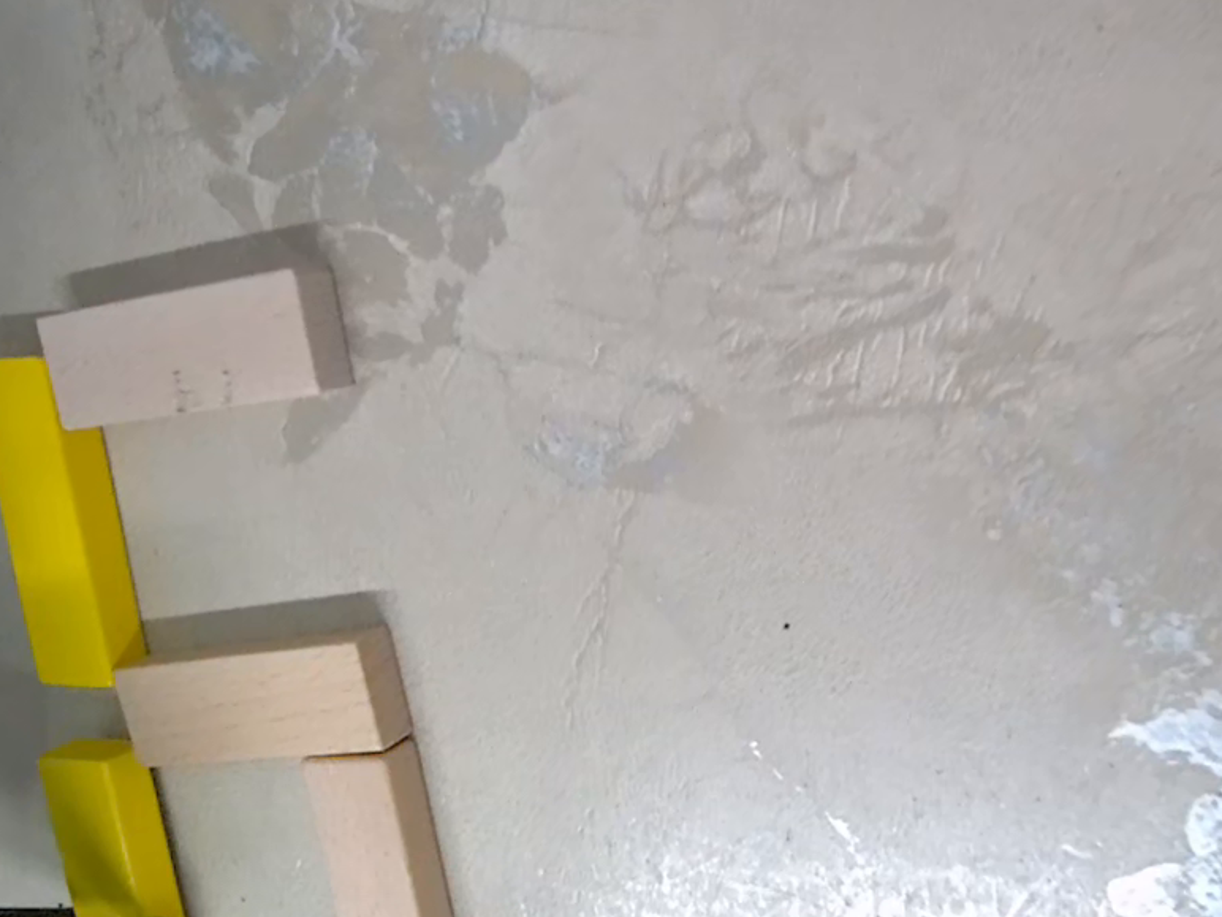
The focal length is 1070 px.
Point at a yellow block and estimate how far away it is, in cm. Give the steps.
Position in the image: (51, 471)
Edges: (6, 532), (117, 507)
Apparent size = √((117 − 6)² + (532 − 507)²) = 114 px
Real size ≈ 3.2 cm
Distance = focal length × real size / apparent size = 1070 × 3.2 / 114 = 30.0 cm
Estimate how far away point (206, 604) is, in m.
0.310
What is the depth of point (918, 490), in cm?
24.2
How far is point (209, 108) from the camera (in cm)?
27.5
